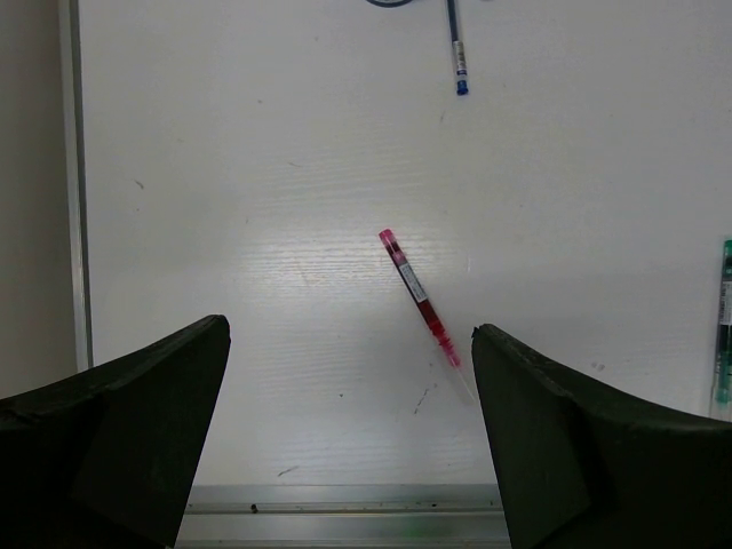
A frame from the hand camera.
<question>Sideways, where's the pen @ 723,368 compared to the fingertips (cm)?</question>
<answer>right 25.1</answer>
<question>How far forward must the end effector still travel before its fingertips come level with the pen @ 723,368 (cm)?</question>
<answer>6.6</answer>
